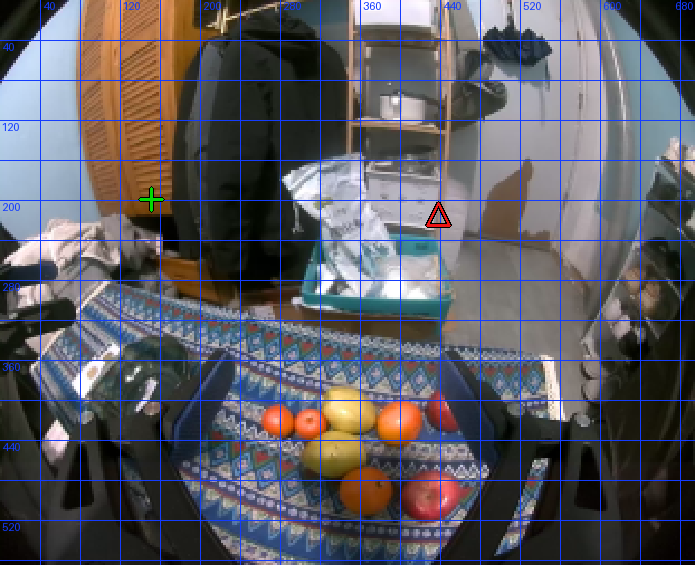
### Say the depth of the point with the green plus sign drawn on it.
Looks like 81.6 cm.

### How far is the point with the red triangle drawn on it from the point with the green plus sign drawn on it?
I'd say 102.4 cm.

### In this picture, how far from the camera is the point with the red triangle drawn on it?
Estimated at 74.7 cm.

